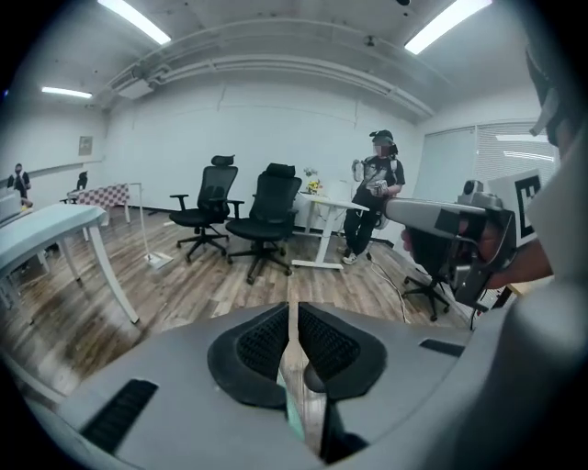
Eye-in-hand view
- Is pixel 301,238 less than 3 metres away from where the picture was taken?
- Yes
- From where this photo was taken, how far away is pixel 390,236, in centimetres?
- 267.1 centimetres
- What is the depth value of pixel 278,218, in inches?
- 54.0 inches
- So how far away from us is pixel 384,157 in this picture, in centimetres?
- 121.7 centimetres
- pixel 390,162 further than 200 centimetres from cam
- No
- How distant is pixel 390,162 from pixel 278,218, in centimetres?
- 133.4 centimetres
